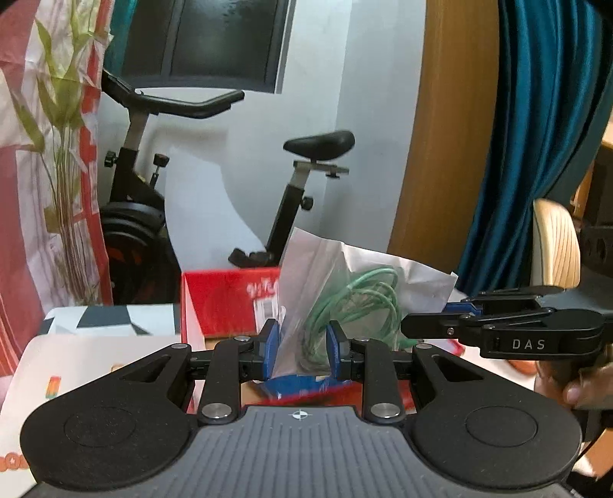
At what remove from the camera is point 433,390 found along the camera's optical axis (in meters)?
0.07

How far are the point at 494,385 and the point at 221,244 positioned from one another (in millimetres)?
942

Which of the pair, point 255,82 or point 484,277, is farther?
point 255,82

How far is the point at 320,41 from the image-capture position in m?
1.01

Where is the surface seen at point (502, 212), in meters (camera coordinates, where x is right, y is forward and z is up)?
(0.687, 0.796, 0.155)

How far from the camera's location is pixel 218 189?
3.512 feet

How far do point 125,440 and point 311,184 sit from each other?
4.347 feet

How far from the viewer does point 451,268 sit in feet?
3.16

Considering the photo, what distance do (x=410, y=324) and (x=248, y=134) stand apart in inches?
44.56

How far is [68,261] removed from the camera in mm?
500

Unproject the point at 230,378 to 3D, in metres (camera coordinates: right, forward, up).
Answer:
(-0.020, 0.075, -0.034)

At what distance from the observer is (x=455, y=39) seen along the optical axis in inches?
22.44

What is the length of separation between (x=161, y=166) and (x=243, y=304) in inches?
24.95

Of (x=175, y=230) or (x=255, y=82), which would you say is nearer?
(x=175, y=230)

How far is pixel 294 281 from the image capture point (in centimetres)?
15.0

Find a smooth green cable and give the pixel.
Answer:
[356, 303]

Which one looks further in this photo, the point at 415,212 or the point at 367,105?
the point at 367,105

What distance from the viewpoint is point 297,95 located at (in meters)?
1.10
